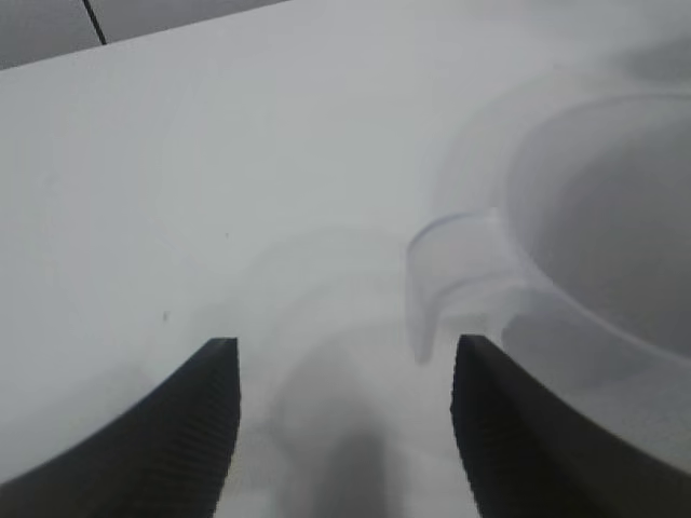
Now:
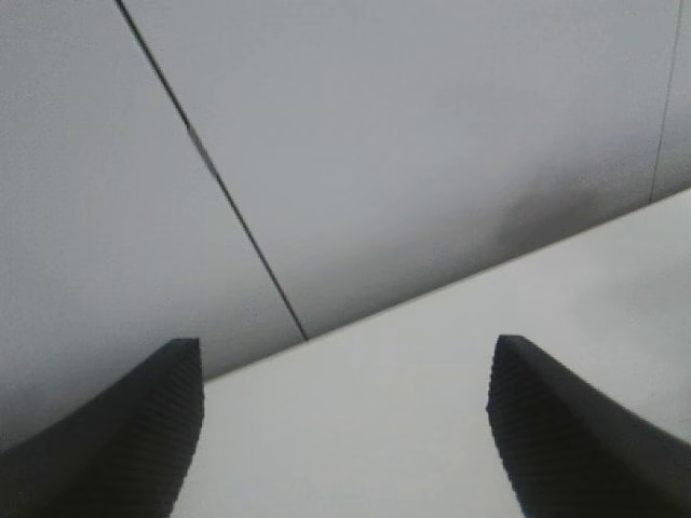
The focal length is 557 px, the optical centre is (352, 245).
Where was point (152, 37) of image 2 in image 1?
out of view
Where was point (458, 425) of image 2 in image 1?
[304, 97]
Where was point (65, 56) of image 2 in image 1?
out of view
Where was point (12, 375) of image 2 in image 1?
out of view
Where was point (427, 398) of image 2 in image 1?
[267, 76]
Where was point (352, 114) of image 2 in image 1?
out of view
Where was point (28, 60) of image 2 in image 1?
out of view
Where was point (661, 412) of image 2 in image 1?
[570, 77]
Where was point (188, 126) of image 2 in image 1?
out of view
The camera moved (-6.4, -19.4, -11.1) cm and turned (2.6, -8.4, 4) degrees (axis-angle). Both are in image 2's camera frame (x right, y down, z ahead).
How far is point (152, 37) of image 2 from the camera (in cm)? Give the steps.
Match in image 1: out of view, so can't triangulate
Depth by eye ~ 35.2 cm
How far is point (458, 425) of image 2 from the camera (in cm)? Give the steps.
Match in image 1: (304, 97)
Lens distortion: small
Without the rotation = (304, 97) rotated by (-2.6, 8.4, -4) degrees = (377, 125)
Shift in y = 125 - 425 = -300 px
Pixels from centre = 125 - 245 = -120 px
Depth = (focal length * move down - pixels from centre * move ahead) / shift = (557 * (-19.4) - (-120) * (-11.1)) / (-300) = (-10805.8 - 1332) / (-300) = -12137.8 / (-300) = 40.5 cm
